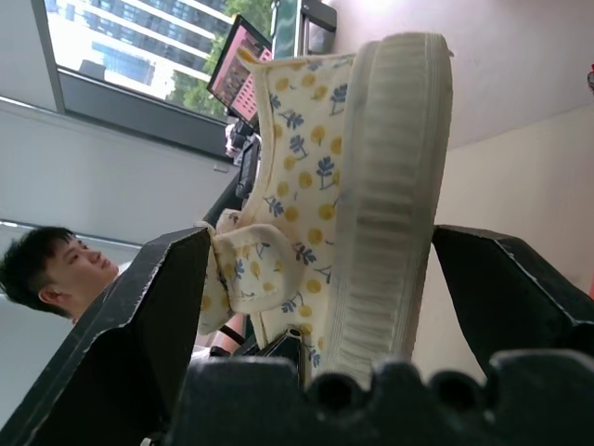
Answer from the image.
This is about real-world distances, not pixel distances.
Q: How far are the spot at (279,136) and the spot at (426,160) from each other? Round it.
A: 2 inches
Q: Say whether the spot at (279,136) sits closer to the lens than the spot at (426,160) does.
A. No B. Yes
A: A
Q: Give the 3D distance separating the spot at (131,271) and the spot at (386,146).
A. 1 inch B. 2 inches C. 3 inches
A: C
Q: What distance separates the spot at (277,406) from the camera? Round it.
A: 2 inches
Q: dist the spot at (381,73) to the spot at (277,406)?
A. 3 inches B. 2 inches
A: A
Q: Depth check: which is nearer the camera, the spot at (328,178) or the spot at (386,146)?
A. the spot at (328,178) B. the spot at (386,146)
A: B
